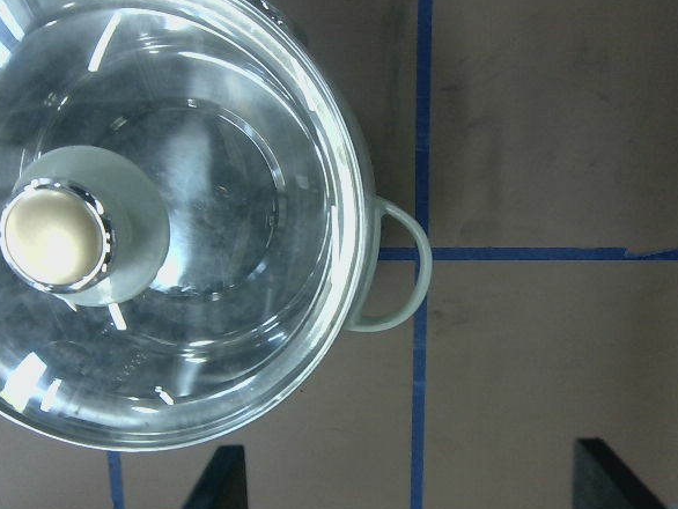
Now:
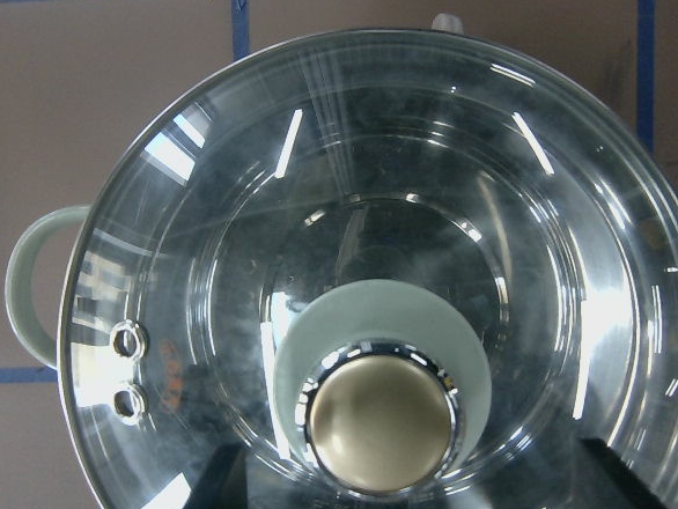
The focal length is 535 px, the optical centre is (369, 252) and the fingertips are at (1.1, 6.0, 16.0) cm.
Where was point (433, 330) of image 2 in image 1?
[104, 176]
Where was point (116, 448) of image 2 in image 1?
out of view
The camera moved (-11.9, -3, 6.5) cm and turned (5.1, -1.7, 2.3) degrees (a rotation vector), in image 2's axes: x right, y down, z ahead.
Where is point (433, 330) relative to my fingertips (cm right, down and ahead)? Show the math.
Same point in image 1: (104, 176)
Lens distortion: small
With the camera's turn undone = (104, 176) rotated by (-5.1, 1.7, -2.3) degrees = (124, 235)
Shift in x = 124 − 433 = -309 px
Pixels from centre = 124 − 369 = -245 px
Depth = (focal length × move right − pixels from centre × move ahead) ÷ shift = (535 × (-11.9) − (-245) × 6.5) ÷ (-309) = (-6366.5 − (-1592.5)) ÷ (-309) = -4774 ÷ (-309) = 15.4 cm
Right of the camera = (x − centre x) × depth ÷ focal length = (433 − 369) × 15.4 ÷ 535 = 1.8 cm
Down from the camera = (y − centre y) × depth ÷ focal length = (330 − 252) × 15.4 ÷ 535 = 2.2 cm
Offset = (right, down, depth) − fingertips = (1.8, 2.2, 15.4) − (1.1, 6.0, 16.0) = (0.7, -3.8, -0.6) cm
Between the fingers? no
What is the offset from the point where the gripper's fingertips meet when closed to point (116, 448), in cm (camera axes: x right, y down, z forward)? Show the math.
Same point in image 1: out of view, so can't triangulate
Depth by eye ≈ 20.0 cm
Right of the camera = (x − centre x) × depth ÷ focal length = (116 − 369) × 20.0 ÷ 535 = -9.5 cm
Down from the camera = (y − centre y) × depth ÷ focal length = (448 − 252) × 20.0 ÷ 535 = 7.3 cm
Offset = (right, down, depth) − fingertips = (-9.5, 7.3, 20.0) − (1.1, 6.0, 16.0) = (-10.6, 1.3, 4.0) cm
Between the fingers? no
